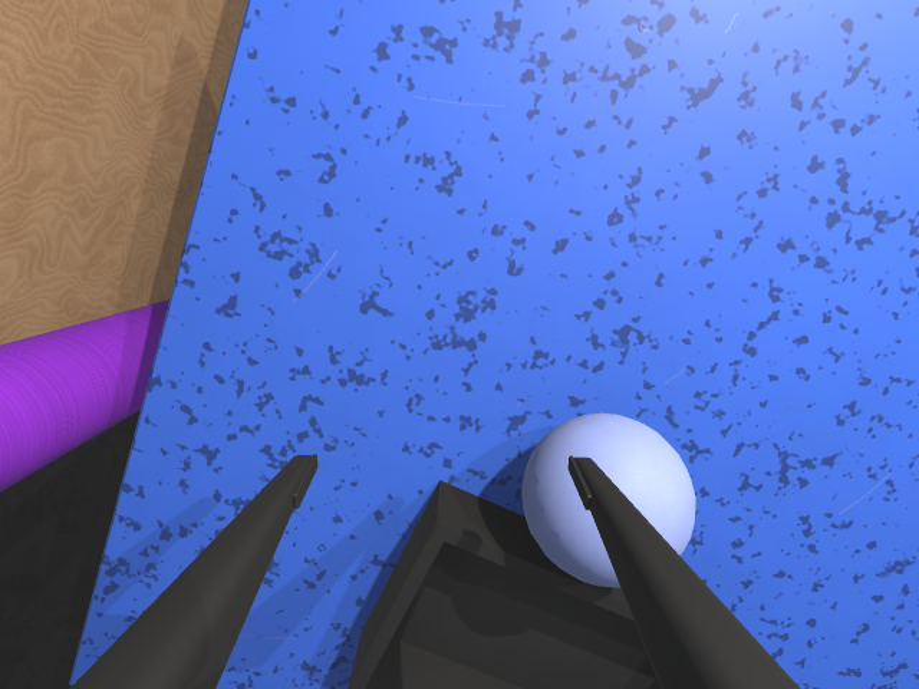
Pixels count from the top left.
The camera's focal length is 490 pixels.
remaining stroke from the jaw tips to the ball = 16 mm
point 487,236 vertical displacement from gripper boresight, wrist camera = 61 mm up
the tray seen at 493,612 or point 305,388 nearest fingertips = point 305,388
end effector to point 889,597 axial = 62 mm
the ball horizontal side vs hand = right
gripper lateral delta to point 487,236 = 18 mm right
